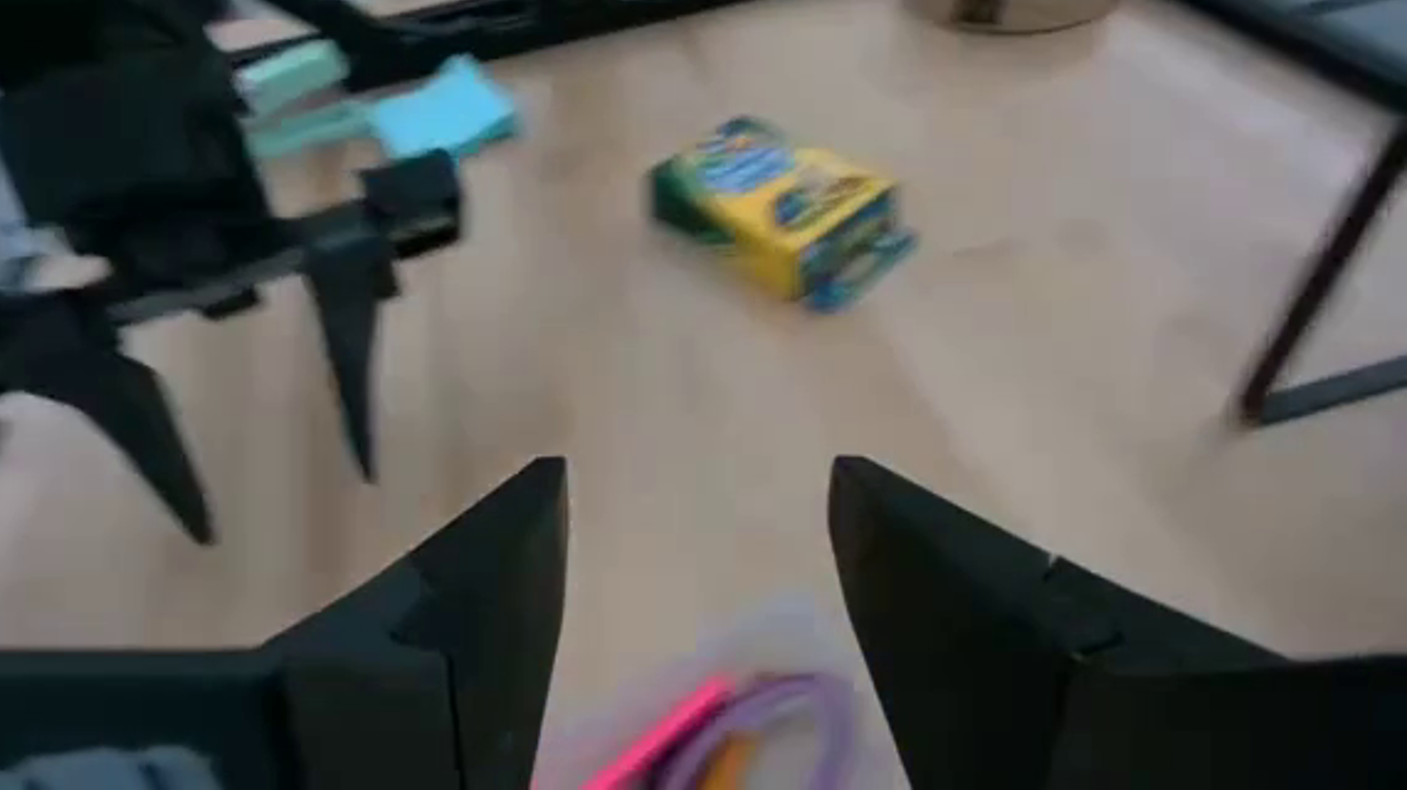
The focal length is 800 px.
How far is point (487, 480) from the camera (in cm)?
31.6
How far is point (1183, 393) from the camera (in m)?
0.303
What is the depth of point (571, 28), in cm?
56.7
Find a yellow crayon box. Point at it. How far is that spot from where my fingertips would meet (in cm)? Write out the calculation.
Where the fingertips would meet: pixel (698, 486), depth ≈ 10.9 cm
Yellow crayon box: pixel (768, 198), depth ≈ 37.0 cm
Forward = object depth - fingertip depth = 37.0 - 10.9 = 26.1 cm
Right of the fingertips ≈ 5.8 cm
Down from the fingertips ≈ -8.8 cm
Total distance = √(forward² + right² + down²) = √(26.1² + 5.8² + (-8.8)²) = 28.1 cm
